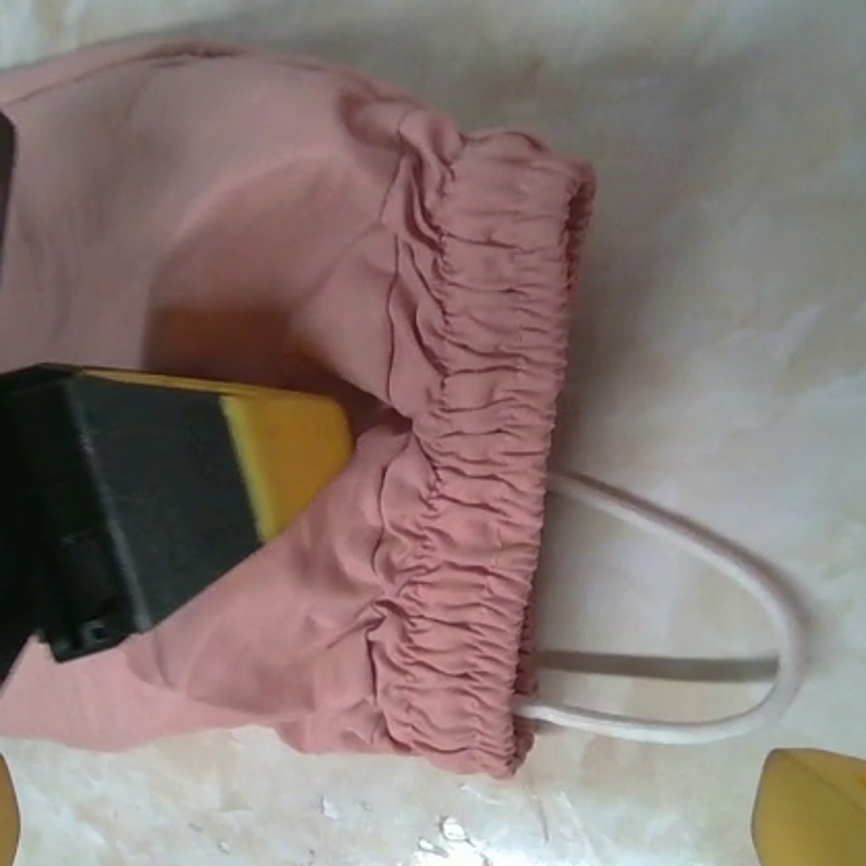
Q1. In the camera's view, would moving the gripper a little to the left bring it sideways nearer to the white drawstring at (x=599, y=496)?
A1. No

Q2. If you kept only the pixel columns with index above width / 2, would the white drawstring at (x=599, y=496) still be visible?
A2. Yes

